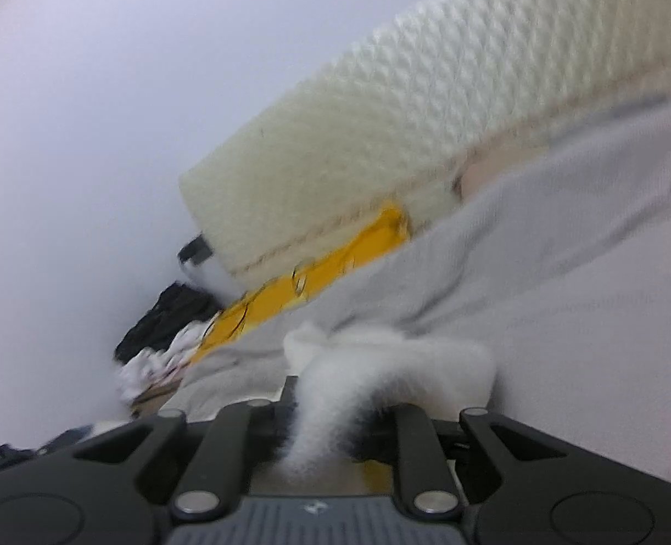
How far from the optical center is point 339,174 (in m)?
1.037

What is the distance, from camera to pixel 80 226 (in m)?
1.326

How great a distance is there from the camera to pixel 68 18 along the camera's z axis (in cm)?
111.9

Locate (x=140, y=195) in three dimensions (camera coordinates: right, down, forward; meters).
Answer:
(-0.706, -0.290, 1.353)

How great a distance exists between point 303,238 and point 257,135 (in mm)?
316

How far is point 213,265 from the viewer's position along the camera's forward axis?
1.388m

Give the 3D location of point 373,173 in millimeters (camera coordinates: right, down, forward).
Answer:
(97, -251, 1008)

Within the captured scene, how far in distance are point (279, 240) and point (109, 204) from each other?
0.799 m

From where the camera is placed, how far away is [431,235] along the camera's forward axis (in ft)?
2.399

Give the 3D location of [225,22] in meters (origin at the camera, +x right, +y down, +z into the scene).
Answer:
(-0.321, -0.755, 1.031)

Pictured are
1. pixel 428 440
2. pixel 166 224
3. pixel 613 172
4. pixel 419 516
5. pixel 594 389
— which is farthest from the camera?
pixel 166 224

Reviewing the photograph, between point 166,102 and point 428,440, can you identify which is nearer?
point 428,440

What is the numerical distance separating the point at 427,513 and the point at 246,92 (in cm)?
123.6

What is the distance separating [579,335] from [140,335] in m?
1.304

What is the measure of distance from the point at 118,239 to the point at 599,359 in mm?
1613

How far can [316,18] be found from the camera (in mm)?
961

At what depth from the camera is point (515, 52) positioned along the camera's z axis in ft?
2.538

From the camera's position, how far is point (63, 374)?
112.4 centimetres

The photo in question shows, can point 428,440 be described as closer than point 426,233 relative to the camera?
Yes

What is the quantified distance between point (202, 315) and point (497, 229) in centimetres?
110.1

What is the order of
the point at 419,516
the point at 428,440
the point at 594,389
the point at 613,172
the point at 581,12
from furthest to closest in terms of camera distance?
1. the point at 581,12
2. the point at 613,172
3. the point at 594,389
4. the point at 428,440
5. the point at 419,516

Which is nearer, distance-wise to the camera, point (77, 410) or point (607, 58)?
point (607, 58)

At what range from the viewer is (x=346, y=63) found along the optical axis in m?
0.919
